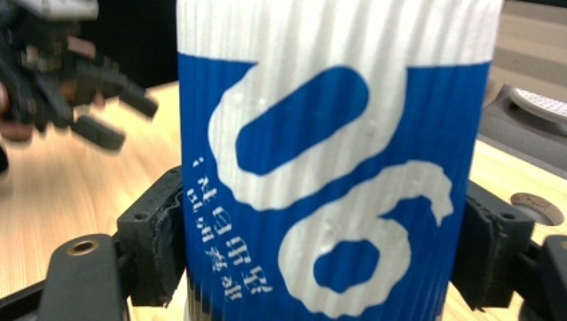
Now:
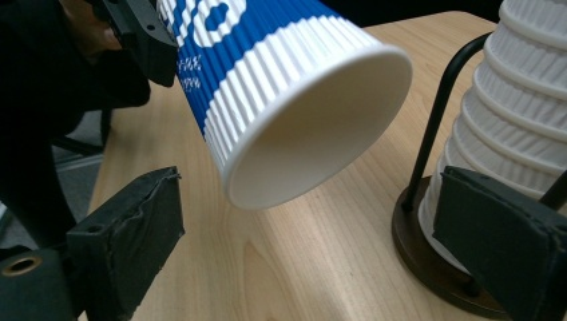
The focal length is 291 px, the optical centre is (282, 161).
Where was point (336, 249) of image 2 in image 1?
hidden
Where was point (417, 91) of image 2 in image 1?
hidden
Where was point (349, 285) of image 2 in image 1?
hidden
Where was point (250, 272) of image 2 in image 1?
hidden
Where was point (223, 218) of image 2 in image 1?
hidden
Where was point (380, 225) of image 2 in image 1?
hidden
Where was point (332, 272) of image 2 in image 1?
hidden
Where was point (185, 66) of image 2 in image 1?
moved
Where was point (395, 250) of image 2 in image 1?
hidden
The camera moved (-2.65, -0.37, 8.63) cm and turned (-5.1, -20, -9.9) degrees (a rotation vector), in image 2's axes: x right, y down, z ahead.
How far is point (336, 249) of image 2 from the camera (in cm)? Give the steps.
In image 1: hidden, so can't triangulate
Estimated depth: about 20.6 cm
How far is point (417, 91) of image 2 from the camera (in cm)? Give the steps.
In image 1: hidden, so can't triangulate
Estimated depth: about 34.0 cm
